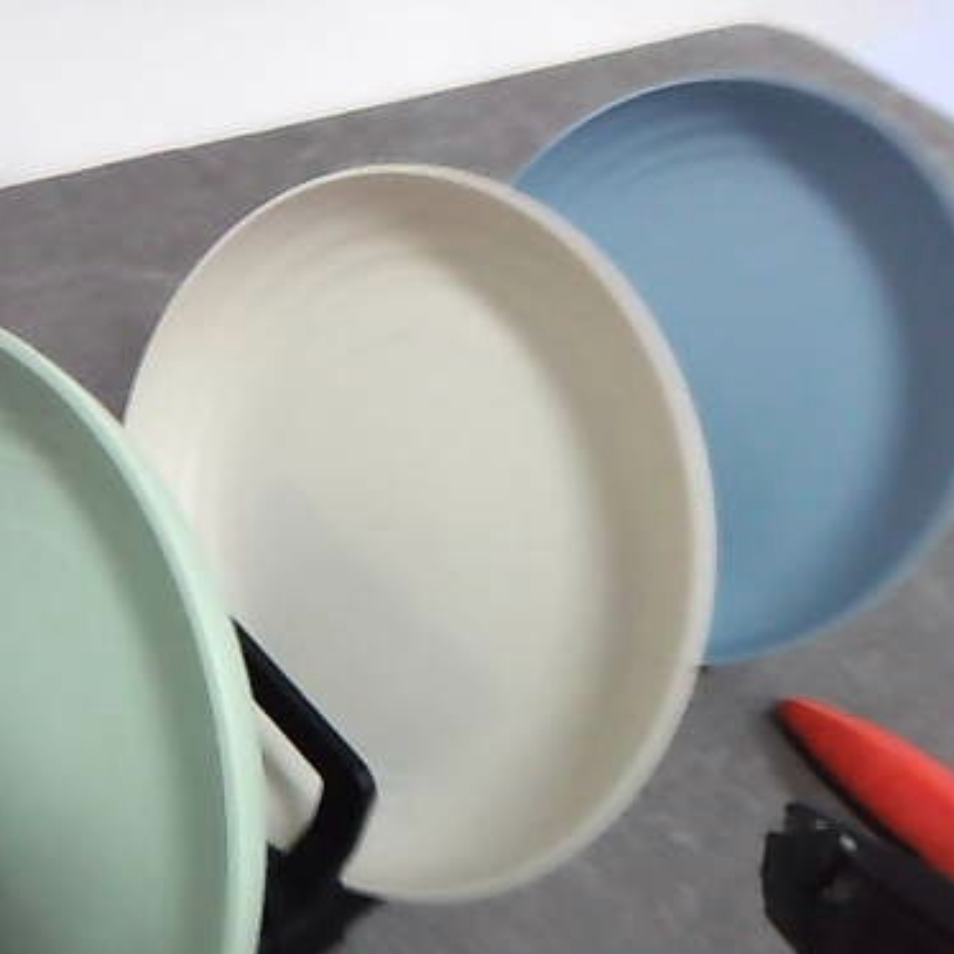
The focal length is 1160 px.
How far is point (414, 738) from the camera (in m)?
0.341
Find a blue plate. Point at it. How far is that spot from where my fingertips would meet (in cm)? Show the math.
Where the fingertips would meet: at (385, 847), depth: about 13.3 cm
Blue plate: at (807, 261), depth: about 39.7 cm
Ahead = object depth - fingertip depth = 39.7 - 13.3 = 26.4 cm
Right of the fingertips: about 14.4 cm
Down from the fingertips: about -14.7 cm
Distance = sqrt(ahead^2 + right^2 + down^2) = sqrt(26.4^2 + 14.4^2 + (-14.7)^2) = 33.5 cm
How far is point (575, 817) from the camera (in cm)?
29.6
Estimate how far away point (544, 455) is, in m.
0.308
